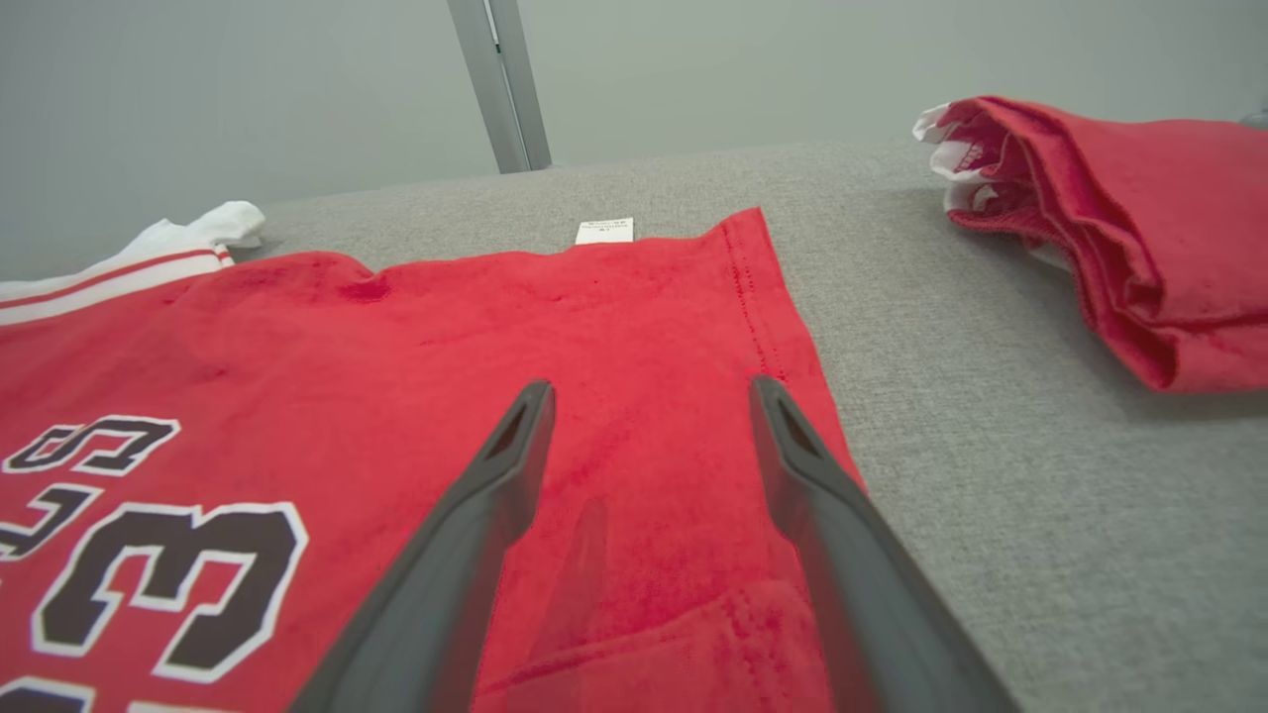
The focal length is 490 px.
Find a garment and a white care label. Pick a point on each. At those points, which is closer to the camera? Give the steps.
Garment: at (253, 412), depth ≈ 15.7 cm
White care label: at (600, 231), depth ≈ 23.8 cm
Compare the depths: 15.7 < 23.8
Closer to the camera: garment
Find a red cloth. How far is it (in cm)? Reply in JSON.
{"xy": [1142, 194], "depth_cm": 14.0}
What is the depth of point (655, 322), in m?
0.182
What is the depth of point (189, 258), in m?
0.220
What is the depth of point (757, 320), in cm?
17.6
